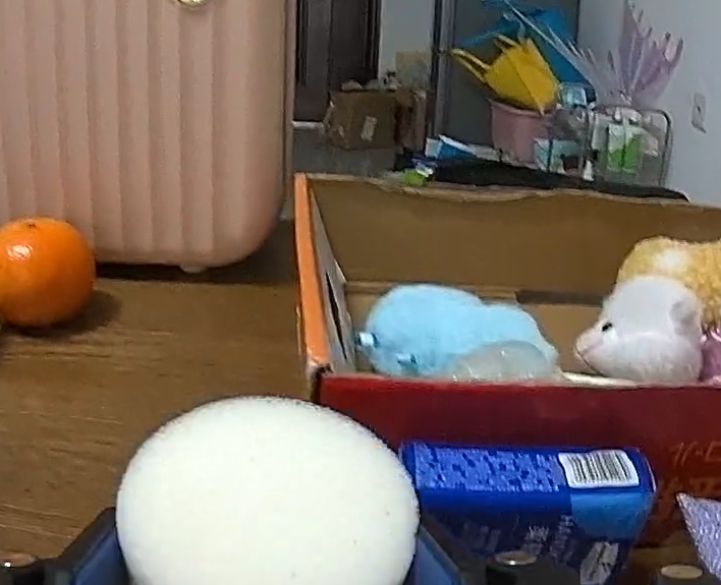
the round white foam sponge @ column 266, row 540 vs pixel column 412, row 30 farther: pixel column 412, row 30
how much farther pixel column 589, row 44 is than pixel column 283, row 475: 100 in
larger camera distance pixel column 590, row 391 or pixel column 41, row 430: pixel column 41, row 430
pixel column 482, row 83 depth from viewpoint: 108 in
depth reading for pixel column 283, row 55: 16 in
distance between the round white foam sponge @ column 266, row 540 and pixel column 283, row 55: 13 in
